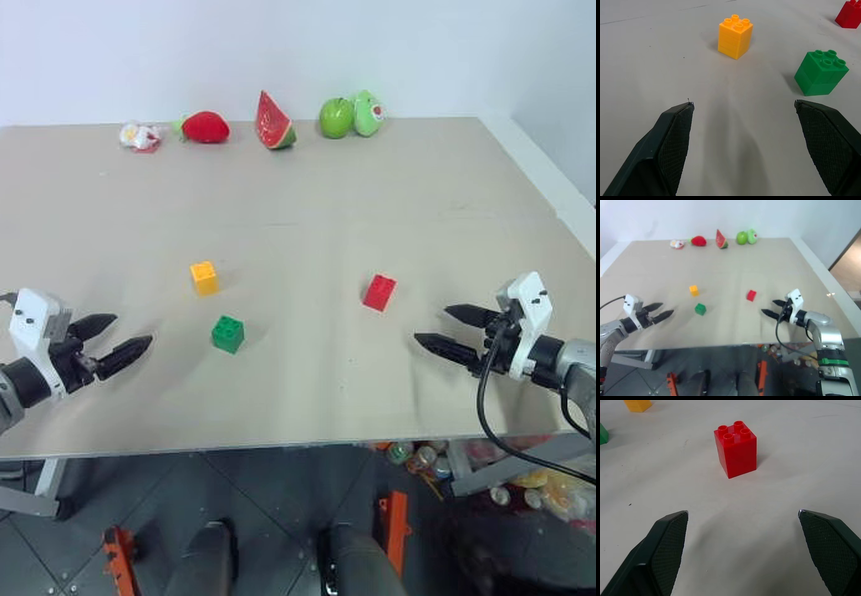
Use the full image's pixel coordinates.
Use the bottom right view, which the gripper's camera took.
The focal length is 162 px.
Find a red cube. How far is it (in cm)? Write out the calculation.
Location: (735, 447)
Opposite edges: (731, 425), (745, 473)
Apparent size = √((745 − 731)² + (473 − 425)²) = 50 px
Physical size ≈ 4.6 cm
Distance = focal length × physical size ÷ apparent size = 162 × 4.6 ÷ 50 = 14.9 cm
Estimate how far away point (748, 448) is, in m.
0.142
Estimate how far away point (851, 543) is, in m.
0.062
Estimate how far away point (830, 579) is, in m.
0.071
